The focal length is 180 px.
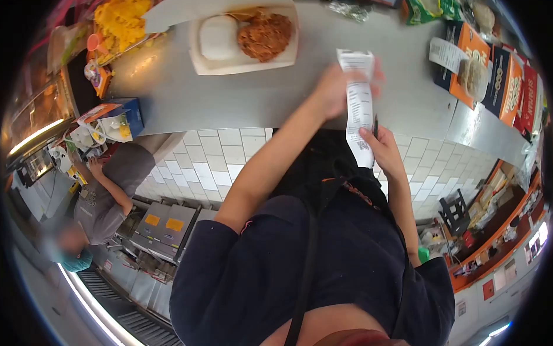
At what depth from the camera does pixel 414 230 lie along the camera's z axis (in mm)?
281

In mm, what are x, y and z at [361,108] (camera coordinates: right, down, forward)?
(151, -114, 282)

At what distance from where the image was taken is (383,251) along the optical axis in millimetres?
181

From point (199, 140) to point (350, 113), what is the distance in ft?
4.883

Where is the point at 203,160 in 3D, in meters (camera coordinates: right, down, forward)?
(-0.718, -0.119, 1.665)

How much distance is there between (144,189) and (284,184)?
2.769 metres

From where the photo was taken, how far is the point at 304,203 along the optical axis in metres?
0.242

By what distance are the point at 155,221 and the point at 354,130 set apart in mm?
2526

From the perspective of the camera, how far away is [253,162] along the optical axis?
322mm

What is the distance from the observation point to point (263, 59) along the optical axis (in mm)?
282

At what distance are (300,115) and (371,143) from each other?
14.6 centimetres

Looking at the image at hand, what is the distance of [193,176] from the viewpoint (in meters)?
1.874

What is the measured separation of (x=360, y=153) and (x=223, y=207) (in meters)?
0.261

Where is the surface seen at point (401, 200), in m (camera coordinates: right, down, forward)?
(0.238, 0.053, 0.281)

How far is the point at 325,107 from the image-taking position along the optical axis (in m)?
0.271

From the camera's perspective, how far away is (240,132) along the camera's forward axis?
1390mm

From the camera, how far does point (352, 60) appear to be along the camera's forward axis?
0.220 meters
